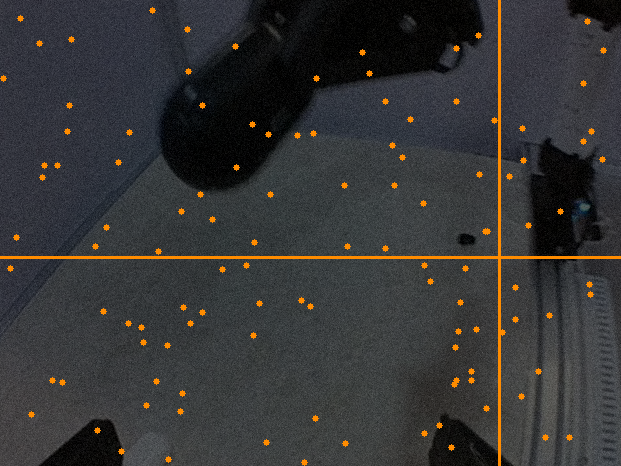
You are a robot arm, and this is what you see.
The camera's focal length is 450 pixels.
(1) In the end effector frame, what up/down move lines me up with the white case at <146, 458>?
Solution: down by 31.3 centimeters
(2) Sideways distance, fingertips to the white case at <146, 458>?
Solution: left by 13.4 centimeters
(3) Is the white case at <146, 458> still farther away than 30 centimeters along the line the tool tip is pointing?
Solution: no
